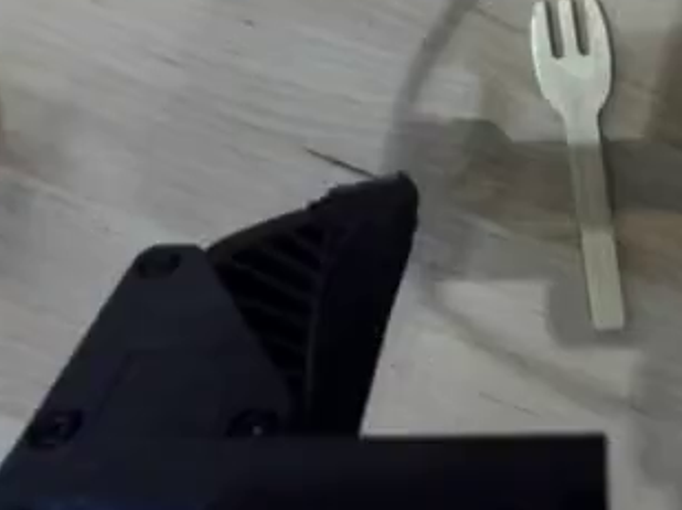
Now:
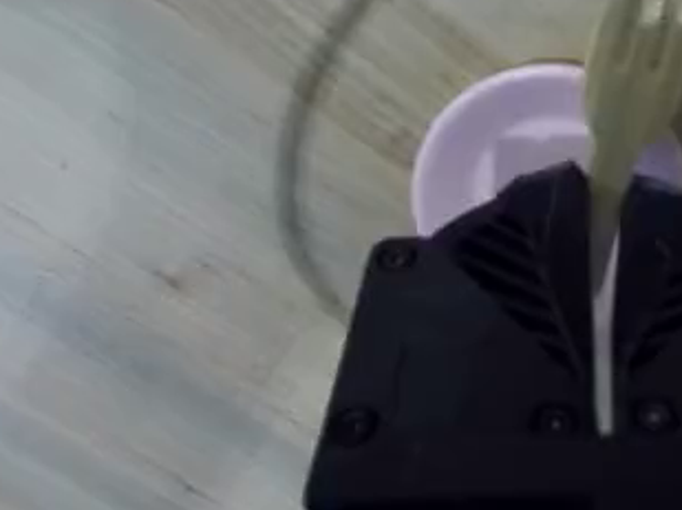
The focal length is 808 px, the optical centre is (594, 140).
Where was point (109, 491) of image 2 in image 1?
out of view
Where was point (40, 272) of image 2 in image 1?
out of view
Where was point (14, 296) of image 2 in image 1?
out of view
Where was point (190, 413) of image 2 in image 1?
out of view
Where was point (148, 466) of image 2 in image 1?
out of view
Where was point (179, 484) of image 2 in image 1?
out of view
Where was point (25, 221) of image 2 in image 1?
out of view
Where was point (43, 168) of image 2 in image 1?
out of view
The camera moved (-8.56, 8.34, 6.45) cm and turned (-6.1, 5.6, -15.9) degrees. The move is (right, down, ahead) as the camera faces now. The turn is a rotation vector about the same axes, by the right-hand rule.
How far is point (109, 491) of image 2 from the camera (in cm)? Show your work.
In image 1: out of view, so can't triangulate
Depth ~ 26.9 cm
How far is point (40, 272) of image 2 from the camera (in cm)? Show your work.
In image 1: out of view, so can't triangulate
Depth ~ 24.8 cm
